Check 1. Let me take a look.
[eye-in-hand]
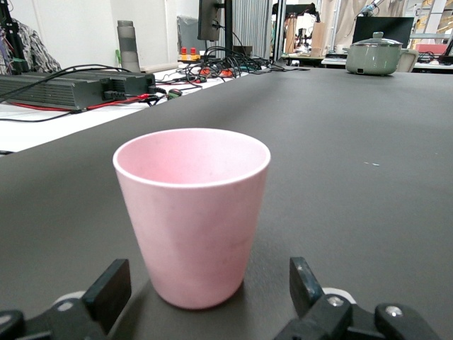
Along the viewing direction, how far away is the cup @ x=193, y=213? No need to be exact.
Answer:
In this image, the depth of the cup @ x=193, y=213 is roughly 11 cm.
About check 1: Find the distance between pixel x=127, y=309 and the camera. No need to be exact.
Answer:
Measured from the camera, pixel x=127, y=309 is 15 cm away.
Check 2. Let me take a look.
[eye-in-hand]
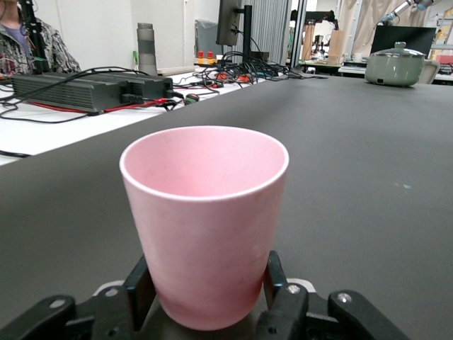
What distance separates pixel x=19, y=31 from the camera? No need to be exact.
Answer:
The distance between the camera and pixel x=19, y=31 comes out to 134 cm.
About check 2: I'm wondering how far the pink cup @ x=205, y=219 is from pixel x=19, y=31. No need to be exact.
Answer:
Pixel x=19, y=31 and the pink cup @ x=205, y=219 are 176 cm apart.
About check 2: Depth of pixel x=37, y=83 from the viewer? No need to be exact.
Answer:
Measured from the camera, pixel x=37, y=83 is 59 cm away.
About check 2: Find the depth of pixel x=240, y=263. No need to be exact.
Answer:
From where the picture was taken, pixel x=240, y=263 is about 11 cm away.
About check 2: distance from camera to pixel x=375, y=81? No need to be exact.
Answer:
From where the picture was taken, pixel x=375, y=81 is about 135 cm away.
